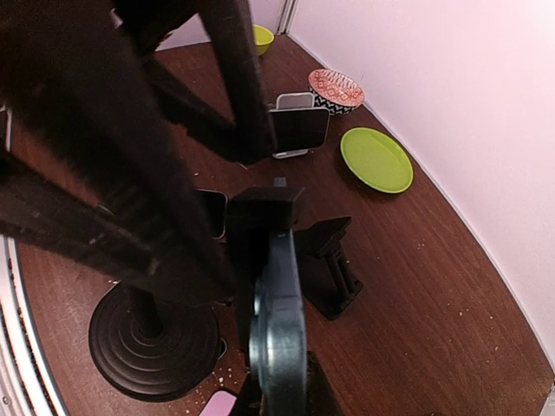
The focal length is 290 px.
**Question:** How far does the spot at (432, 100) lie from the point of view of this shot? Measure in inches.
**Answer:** Approx. 20.0 inches

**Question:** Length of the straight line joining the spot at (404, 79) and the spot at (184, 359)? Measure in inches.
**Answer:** Approx. 24.1 inches

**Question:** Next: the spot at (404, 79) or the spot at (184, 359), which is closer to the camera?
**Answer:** The spot at (184, 359)

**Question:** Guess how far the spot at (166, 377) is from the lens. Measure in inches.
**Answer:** Approx. 6.9 inches

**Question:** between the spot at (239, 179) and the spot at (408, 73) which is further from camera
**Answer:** The spot at (408, 73)

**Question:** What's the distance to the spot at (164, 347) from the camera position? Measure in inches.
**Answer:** Approx. 7.5 inches

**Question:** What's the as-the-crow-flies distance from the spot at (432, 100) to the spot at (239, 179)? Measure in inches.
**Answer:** Approx. 16.0 inches

